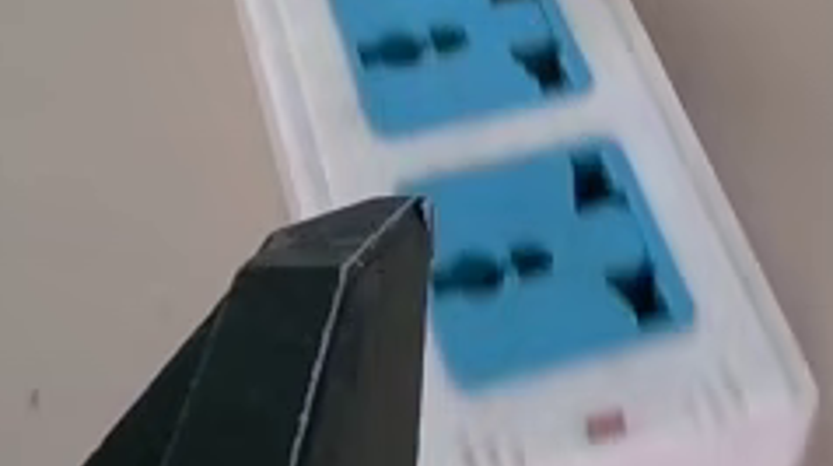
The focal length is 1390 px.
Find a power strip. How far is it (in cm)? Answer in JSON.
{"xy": [617, 373], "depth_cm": 17.0}
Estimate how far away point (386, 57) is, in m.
0.207
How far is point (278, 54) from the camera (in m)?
0.202
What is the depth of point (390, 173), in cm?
18.8
